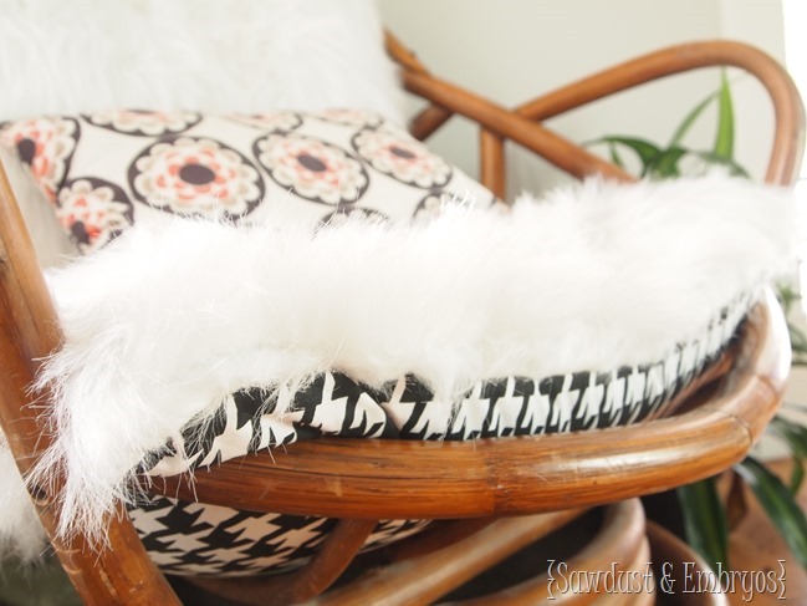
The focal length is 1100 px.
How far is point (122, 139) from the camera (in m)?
1.050
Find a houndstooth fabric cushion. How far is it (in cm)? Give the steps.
Pixel: (384, 419)
Edges: (131, 514), (742, 315)
Size in the image = √((742 - 131)² + (514 - 315)²) = 643 px
True size ≈ 47.7 cm
Distance from the camera = focal length · true size / size in the image = 1100 · 47.7 / 643 = 81.6 cm
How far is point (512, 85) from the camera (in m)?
1.758
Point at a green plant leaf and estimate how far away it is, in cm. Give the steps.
Pixel: (705, 522)
Edges: (695, 482), (716, 569)
Size in the image = √((716 - 695)² + (569 - 482)²) = 89 px
True size ≈ 11.0 cm
Distance from the camera = focal length · true size / size in the image = 1100 · 11.0 / 89 = 136.0 cm
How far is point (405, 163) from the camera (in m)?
1.165
